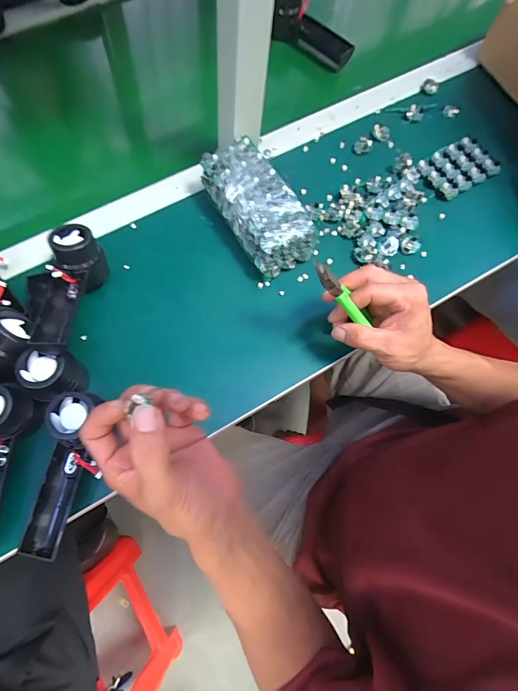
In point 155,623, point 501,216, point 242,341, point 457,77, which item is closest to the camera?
point 242,341

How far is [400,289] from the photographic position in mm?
340

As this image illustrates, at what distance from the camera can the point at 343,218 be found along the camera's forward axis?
1.541 feet

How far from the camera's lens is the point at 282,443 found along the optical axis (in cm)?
54.3

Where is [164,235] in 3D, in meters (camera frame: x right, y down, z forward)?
(-0.130, -0.139, 0.442)

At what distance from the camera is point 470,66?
24.51 inches

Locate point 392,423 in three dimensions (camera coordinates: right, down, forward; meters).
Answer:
(0.194, 0.122, 0.490)

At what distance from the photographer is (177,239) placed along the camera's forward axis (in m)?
0.44

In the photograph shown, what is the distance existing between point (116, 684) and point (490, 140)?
102.2 cm

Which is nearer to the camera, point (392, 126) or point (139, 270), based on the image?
point (139, 270)

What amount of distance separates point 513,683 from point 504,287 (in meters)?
0.70

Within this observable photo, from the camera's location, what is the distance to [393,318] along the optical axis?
13.68 inches

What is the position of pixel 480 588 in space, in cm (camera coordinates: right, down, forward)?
(11.5, 12.9, 16.5)

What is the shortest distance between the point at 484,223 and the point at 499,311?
28.0cm

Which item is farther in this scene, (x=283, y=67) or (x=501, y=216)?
(x=283, y=67)

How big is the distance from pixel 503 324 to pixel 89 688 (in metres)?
0.96

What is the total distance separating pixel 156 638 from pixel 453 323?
3.396ft

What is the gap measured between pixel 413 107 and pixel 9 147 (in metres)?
1.61

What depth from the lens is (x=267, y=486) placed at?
1.523ft

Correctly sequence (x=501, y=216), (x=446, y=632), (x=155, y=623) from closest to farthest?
(x=446, y=632) → (x=501, y=216) → (x=155, y=623)

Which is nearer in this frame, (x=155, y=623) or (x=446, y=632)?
(x=446, y=632)

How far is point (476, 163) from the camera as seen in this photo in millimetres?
531

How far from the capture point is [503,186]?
526mm
